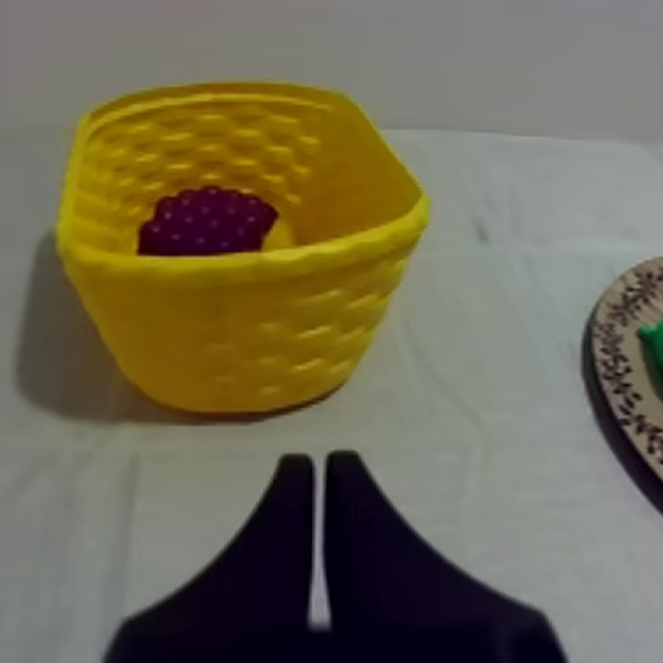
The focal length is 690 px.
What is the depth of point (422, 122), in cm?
68.7
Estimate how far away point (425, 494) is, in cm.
34.4
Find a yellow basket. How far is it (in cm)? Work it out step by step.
Position in the image: (237, 330)
Opposite edges: (59, 247), (413, 247)
Size in pixels = 413 - 59 = 354 px
Physical size ≈ 17.2 cm
Distance from the camera = focal length × physical size / size in pixels = 690 × 17.2 / 354 = 33.5 cm
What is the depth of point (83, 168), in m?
0.394
